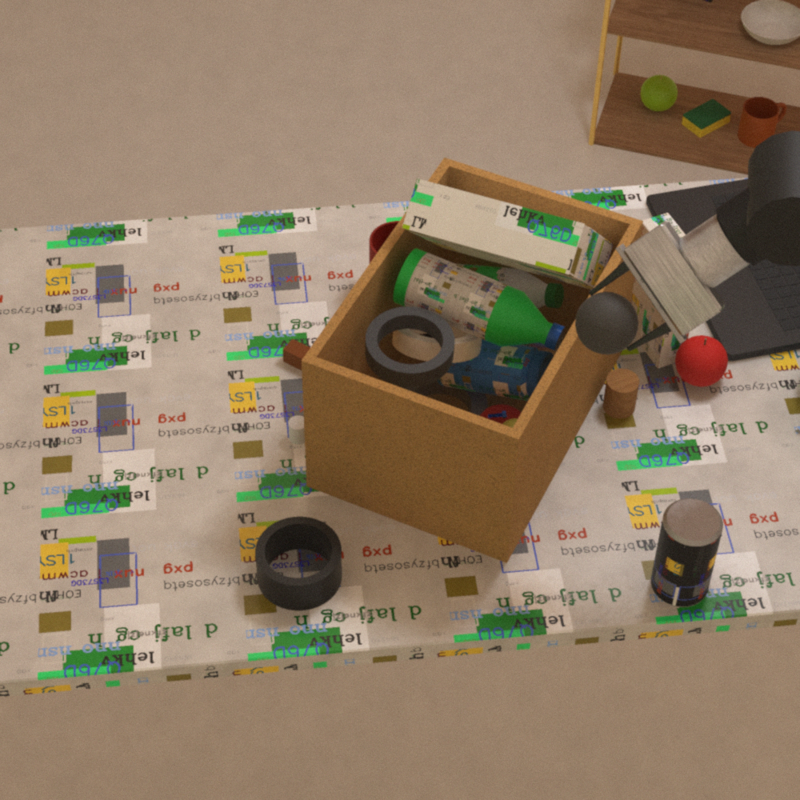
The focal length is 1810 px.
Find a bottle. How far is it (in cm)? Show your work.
Pixel: (473, 302)
Edges: (399, 272), (561, 339)
Size in the image = sqrt((561 - 399)^2 + (339 - 272)^2) = 175 px
Actual size: about 20.4 cm
Depth = focal length * actual size / size in the image = 1810 * 20.4 / 175 = 211.0 cm
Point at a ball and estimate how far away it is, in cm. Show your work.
Pixel: (606, 323)
Edges: (575, 323), (638, 323)
Size in the image = 638 - 575 = 63 px
Actual size: about 6.5 cm
Depth = focal length * actual size / size in the image = 1810 * 6.5 / 63 = 186.7 cm
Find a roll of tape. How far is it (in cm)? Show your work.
Pixel: (415, 322)
Edges: (365, 346), (454, 346)
Size in the image = 454 - 365 = 89 px
Actual size: about 10.2 cm
Depth = focal length * actual size / size in the image = 1810 * 10.2 / 89 = 207.4 cm
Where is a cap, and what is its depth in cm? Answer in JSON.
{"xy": [297, 430], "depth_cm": 217.9}
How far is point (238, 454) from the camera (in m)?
2.189
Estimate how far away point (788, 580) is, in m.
2.073
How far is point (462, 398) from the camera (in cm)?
224.1
